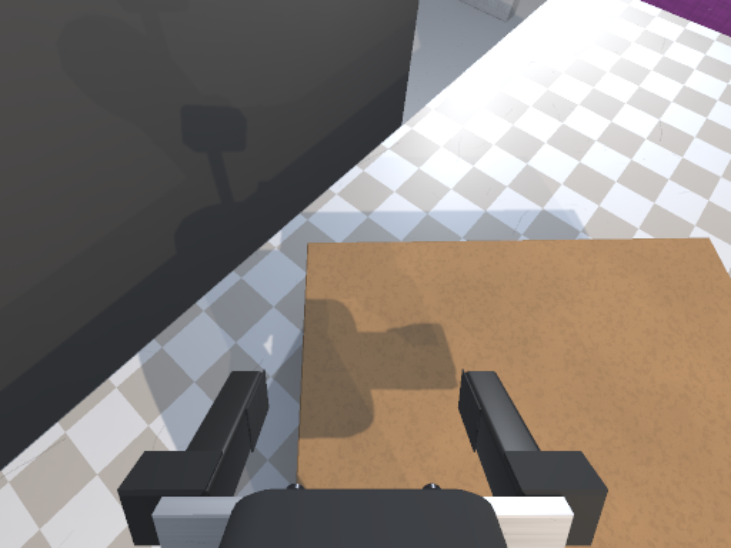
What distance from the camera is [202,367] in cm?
26.8

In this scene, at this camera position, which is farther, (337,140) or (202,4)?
(337,140)

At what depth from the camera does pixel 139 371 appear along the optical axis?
265 millimetres

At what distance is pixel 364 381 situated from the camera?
0.182 meters

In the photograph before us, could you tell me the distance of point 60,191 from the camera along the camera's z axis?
425 millimetres

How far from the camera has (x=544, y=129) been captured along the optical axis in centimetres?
38.6

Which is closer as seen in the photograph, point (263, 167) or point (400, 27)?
point (263, 167)

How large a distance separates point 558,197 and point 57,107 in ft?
1.676

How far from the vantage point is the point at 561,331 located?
0.196m

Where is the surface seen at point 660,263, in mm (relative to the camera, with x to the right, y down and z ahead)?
(176, -6, 217)

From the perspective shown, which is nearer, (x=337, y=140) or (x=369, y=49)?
(x=369, y=49)

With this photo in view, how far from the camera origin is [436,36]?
147.7 centimetres

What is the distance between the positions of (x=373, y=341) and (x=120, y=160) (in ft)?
1.468

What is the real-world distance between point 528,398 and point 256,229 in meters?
0.688

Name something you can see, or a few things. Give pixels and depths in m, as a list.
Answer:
- box (558, 348): 0.192 m

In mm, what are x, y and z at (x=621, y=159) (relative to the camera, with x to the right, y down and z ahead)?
(261, -117, 370)

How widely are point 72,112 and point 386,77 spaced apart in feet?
2.009

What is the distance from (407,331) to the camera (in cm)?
19.4
